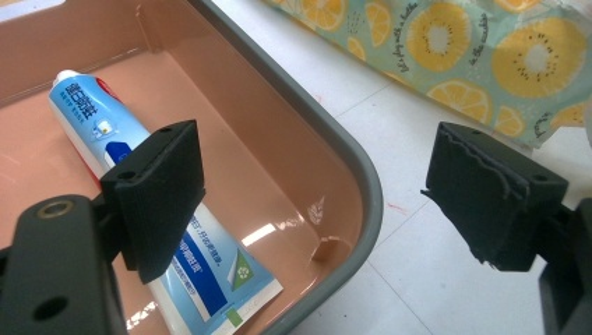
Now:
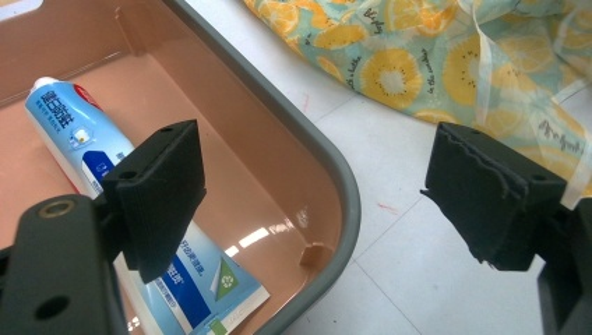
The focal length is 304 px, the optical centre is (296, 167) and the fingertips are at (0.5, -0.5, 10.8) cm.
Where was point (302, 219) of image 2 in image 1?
[314, 216]
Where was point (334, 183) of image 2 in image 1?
[355, 178]
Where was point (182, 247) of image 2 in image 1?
[201, 238]
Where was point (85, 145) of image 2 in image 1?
[108, 136]
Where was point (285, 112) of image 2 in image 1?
[307, 107]
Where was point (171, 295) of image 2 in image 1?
[190, 282]
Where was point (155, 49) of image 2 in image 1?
[172, 47]
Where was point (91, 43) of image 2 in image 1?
[110, 39]
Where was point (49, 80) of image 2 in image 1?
[71, 73]
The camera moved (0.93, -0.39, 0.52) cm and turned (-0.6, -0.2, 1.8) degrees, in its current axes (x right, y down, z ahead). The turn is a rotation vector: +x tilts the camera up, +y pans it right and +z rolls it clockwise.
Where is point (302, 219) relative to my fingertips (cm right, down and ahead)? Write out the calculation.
Same point in image 1: (314, 216)
Lens distortion: small
With the camera's turn undone = (314, 216) rotated by (0.6, 0.2, -1.8) degrees = (317, 212)
Shift in x = 317 − 302 = 15 px
Pixels from centre = 317 − 296 = 21 px
Depth = (focal length × move right − pixels from centre × move ahead) ÷ shift = (304 × 0.93 − 21 × 0.52) ÷ 15 = (282.72 − 10.92) ÷ 15 = 271.8 ÷ 15 = 18.1 cm
Right of the camera = (x − centre x) × depth ÷ focal length = (302 − 296) × 18.1 ÷ 304 = 0.4 cm
Down from the camera = (y − centre y) × depth ÷ focal length = (219 − 167) × 18.1 ÷ 304 = 3.1 cm
From the fingertips = (right, down, depth) − fingertips = (0.4, 3.1, 18.1) − (0.5, -0.5, 10.8) = (-0.1, 3.6, 7.3) cm
If I closed now, would that point be between the fingertips? no
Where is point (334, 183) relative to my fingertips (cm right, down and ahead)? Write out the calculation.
Same point in image 1: (355, 178)
Lens distortion: small
With the camera's turn undone = (355, 178) rotated by (0.6, 0.2, -1.8) degrees = (356, 173)
Shift in x = 356 − 334 = 22 px
Pixels from centre = 356 − 296 = 60 px
Depth = (focal length × move right − pixels from centre × move ahead) ÷ shift = (304 × 0.93 − 60 × 0.52) ÷ 22 = (282.72 − 31.2) ÷ 22 = 251.52 ÷ 22 = 11.4 cm
Right of the camera = (x − centre x) × depth ÷ focal length = (334 − 296) × 11.4 ÷ 304 = 1.4 cm
Down from the camera = (y − centre y) × depth ÷ focal length = (183 − 167) × 11.4 ÷ 304 = 0.6 cm
From the fingertips = (right, down, depth) − fingertips = (1.4, 0.6, 11.4) − (0.5, -0.5, 10.8) = (0.9, 1.1, 0.6) cm
If I closed now, would that point be between the fingertips? maybe
